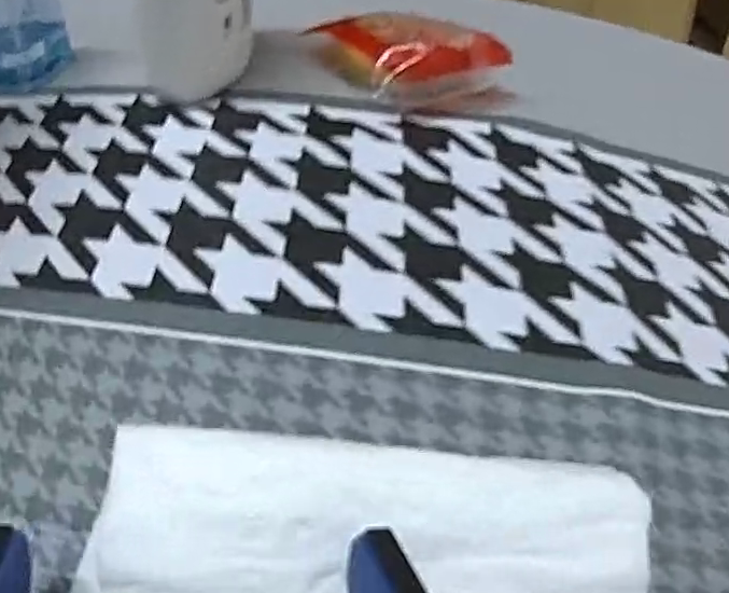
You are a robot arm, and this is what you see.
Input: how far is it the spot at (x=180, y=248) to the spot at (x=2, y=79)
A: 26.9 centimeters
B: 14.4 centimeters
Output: B: 14.4 centimeters
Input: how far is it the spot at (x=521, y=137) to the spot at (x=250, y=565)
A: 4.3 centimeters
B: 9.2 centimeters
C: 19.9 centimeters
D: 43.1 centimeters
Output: C: 19.9 centimeters
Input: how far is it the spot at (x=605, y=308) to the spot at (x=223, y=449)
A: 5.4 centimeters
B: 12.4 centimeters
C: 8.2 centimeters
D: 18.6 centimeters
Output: B: 12.4 centimeters
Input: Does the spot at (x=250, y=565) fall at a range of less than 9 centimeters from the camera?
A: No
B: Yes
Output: A: No
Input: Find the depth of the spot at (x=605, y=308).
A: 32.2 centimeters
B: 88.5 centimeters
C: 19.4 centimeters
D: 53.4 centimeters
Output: C: 19.4 centimeters
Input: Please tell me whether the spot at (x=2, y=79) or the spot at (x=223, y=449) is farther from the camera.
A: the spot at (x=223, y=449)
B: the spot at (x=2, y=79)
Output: B: the spot at (x=2, y=79)
